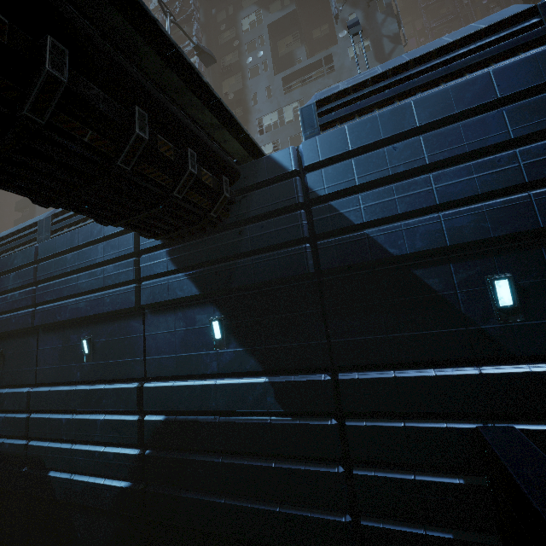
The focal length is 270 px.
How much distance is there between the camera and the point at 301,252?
6.88m

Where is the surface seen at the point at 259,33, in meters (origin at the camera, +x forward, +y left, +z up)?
(26.94, 1.30, 23.61)

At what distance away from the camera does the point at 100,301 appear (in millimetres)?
9695

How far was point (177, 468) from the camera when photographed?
7.49 m

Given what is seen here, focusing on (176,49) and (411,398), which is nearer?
(176,49)

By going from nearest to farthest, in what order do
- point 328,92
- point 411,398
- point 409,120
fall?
point 411,398 → point 409,120 → point 328,92

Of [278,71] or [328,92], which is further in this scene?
[278,71]

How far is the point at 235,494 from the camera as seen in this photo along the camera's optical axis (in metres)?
6.80

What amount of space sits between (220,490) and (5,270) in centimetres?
1370

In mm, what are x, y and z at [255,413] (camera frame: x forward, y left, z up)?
(6887, 441, -3540)

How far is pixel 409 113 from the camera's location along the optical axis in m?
6.27

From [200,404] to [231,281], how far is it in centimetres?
346

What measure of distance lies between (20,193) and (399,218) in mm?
7683

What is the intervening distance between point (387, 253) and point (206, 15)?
119 feet

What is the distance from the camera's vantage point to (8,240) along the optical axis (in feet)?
44.8

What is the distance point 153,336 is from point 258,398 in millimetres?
4096

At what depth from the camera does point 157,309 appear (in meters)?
8.84

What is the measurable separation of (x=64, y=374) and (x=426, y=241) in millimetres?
12790

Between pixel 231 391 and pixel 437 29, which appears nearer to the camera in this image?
pixel 231 391

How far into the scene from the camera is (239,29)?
28.1 metres

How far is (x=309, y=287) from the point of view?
6895mm

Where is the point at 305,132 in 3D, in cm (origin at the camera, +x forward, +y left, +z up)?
(777, -94, 400)

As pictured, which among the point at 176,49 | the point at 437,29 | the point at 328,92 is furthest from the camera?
the point at 437,29
